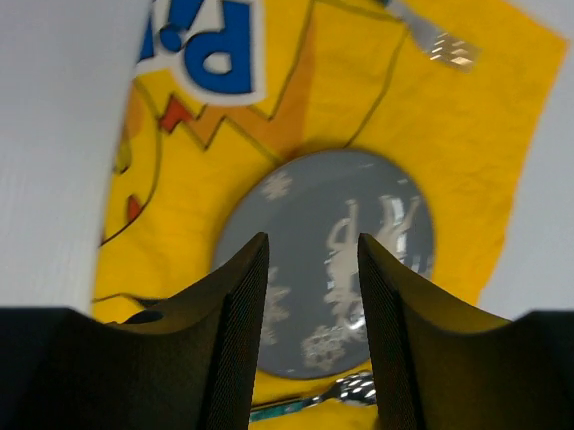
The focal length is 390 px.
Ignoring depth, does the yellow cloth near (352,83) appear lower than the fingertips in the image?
no
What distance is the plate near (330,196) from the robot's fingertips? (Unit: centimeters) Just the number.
18.8
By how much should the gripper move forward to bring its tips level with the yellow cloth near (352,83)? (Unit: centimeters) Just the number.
19.9
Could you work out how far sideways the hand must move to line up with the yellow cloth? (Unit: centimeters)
3.1 right
